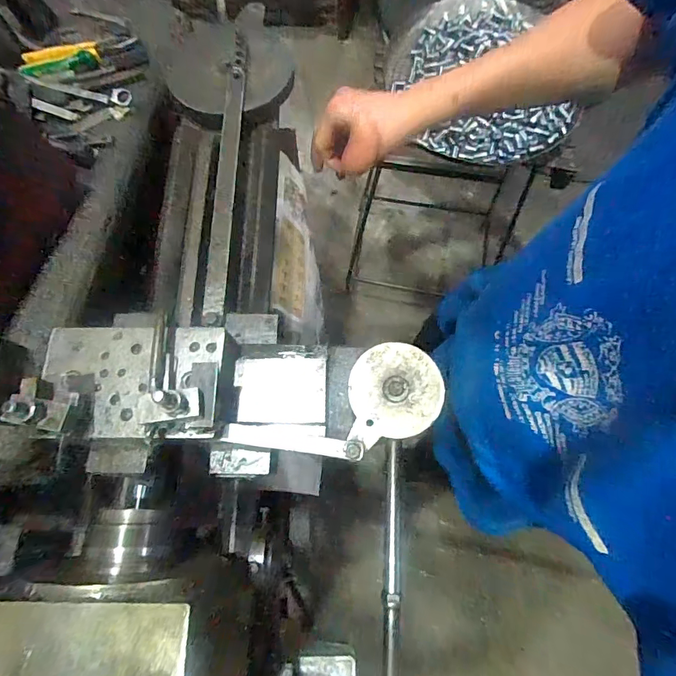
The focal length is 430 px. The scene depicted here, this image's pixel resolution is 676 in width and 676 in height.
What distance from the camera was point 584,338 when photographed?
255 millimetres

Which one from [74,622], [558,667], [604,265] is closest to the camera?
[604,265]

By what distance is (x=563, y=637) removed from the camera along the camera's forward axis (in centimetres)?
119.4

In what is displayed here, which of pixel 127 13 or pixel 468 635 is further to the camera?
pixel 468 635

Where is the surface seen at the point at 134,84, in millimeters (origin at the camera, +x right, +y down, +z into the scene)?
(-311, -389, 651)

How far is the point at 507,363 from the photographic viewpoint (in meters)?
0.332

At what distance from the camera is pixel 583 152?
79.2 cm

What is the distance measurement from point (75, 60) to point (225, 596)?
0.835 m

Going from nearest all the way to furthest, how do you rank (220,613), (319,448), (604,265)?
(604,265), (319,448), (220,613)

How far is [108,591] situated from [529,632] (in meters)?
1.329

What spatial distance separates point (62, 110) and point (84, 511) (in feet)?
1.964

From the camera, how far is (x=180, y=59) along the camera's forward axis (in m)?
0.640

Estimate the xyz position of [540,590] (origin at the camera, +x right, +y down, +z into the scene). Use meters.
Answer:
(0.588, 0.734, 1.237)

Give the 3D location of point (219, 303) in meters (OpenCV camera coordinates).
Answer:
(-0.141, -0.041, 0.504)

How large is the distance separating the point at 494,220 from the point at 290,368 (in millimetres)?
1269

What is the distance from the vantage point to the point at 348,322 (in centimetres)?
143.3

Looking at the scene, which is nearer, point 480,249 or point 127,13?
point 127,13

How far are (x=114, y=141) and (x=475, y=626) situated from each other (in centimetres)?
144.1

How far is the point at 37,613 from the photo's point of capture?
27.6 centimetres

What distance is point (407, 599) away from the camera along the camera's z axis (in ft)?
3.986

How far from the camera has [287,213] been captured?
722 millimetres

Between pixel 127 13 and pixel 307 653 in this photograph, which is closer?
pixel 307 653

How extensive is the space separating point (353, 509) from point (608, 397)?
113.1cm
